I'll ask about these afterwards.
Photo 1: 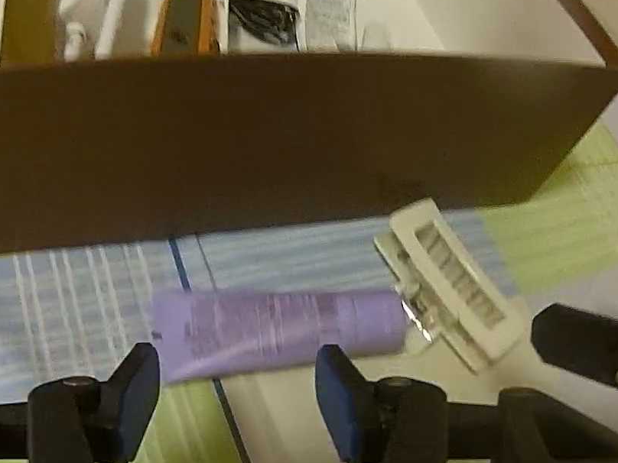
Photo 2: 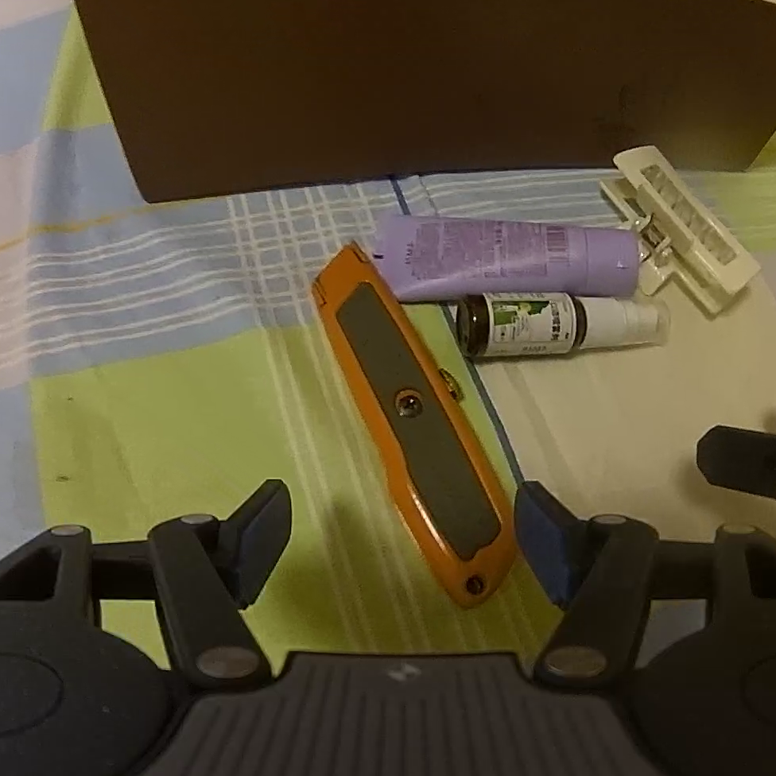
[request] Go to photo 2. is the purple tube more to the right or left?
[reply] right
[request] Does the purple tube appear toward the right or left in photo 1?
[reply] left
